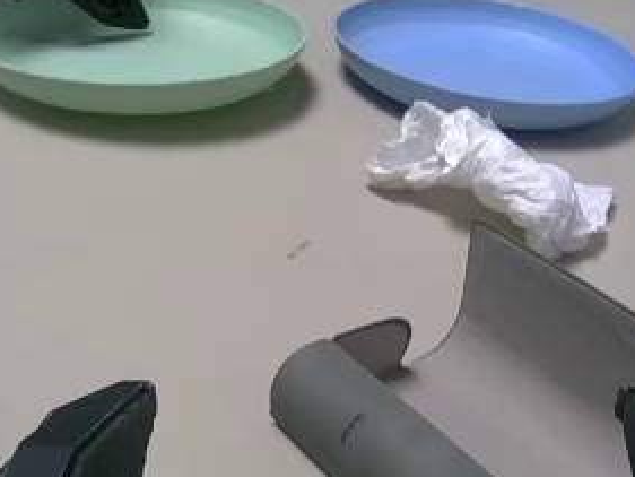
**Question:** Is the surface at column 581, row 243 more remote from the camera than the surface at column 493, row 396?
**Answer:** yes

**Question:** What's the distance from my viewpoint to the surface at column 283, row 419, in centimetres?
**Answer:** 26.9

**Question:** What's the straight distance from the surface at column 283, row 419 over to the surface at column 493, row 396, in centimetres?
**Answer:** 7.5

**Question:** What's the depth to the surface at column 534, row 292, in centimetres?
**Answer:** 29.6

